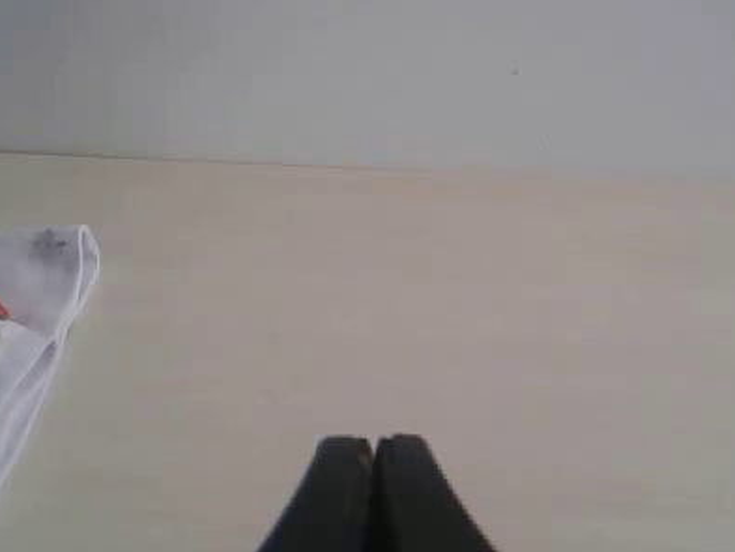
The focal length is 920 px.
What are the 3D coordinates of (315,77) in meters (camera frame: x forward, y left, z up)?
(0.637, 0.036, 0.138)

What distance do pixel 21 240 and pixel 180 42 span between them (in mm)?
180

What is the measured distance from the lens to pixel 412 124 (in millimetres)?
657

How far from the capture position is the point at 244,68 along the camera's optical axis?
0.64 m

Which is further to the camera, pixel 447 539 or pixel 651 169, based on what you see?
pixel 651 169

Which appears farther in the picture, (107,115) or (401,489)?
(107,115)

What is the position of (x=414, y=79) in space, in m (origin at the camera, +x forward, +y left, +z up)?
(0.636, -0.032, 0.136)

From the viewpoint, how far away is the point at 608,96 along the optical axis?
63.8 centimetres

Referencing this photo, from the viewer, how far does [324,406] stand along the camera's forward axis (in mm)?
435

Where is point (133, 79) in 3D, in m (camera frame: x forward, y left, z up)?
(0.642, 0.163, 0.137)

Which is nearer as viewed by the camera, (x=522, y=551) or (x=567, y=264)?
(x=522, y=551)

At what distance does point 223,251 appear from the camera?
0.56 metres

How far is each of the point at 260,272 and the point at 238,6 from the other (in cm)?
19.0

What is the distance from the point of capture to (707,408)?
0.45m

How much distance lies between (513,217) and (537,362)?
0.536ft

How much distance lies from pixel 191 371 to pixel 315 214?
18.4cm

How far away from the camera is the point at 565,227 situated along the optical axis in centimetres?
60.5

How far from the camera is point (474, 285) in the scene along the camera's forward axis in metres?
0.54

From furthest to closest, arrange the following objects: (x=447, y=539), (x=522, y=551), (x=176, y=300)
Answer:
(x=176, y=300)
(x=522, y=551)
(x=447, y=539)

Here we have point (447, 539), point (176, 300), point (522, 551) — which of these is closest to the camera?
point (447, 539)

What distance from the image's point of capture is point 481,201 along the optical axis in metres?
0.64

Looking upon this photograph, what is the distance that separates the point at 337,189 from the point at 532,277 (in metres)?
0.17

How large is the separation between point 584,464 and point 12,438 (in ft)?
0.82
